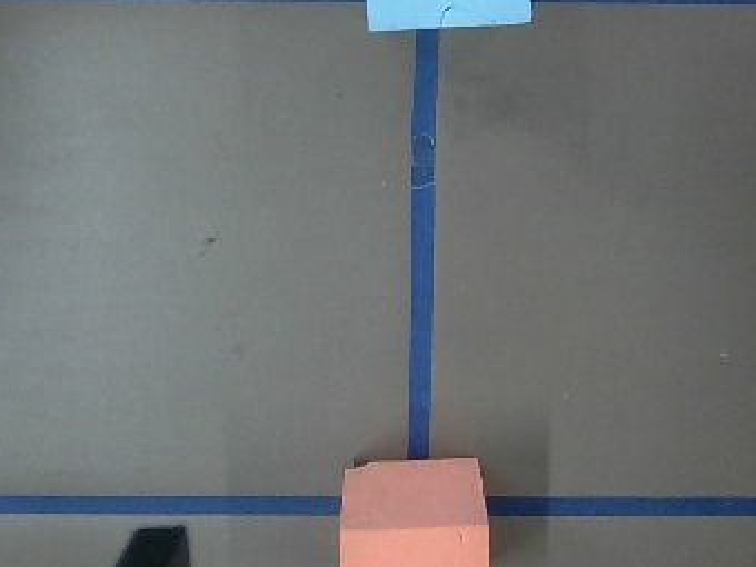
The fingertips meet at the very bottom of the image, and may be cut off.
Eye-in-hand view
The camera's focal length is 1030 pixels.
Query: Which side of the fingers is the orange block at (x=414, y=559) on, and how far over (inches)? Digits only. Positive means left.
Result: 0.6
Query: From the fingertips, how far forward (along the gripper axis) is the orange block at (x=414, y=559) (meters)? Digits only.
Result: 0.252
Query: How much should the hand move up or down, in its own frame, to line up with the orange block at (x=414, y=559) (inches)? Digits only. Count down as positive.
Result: 5.1
